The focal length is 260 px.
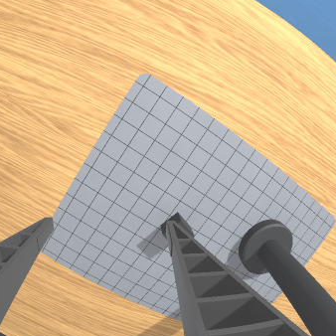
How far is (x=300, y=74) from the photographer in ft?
1.09

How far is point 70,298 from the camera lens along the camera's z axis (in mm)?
367

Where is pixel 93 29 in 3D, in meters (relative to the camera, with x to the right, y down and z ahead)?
(-0.091, -0.178, 0.287)

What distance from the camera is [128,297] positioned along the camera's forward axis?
0.38 meters

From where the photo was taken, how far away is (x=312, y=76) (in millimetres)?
336

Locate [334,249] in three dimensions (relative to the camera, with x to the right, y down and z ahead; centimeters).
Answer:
(32.5, 15.8, 41.4)

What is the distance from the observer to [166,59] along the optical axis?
12.12 inches

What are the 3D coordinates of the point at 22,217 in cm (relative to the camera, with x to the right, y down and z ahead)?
(-20.9, 7.5, 32.9)

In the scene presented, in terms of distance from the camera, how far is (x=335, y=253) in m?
0.42

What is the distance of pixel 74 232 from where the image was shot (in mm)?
342

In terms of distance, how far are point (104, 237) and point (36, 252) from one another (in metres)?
0.25

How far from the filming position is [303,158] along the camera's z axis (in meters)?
0.36

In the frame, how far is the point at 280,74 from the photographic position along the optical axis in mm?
330
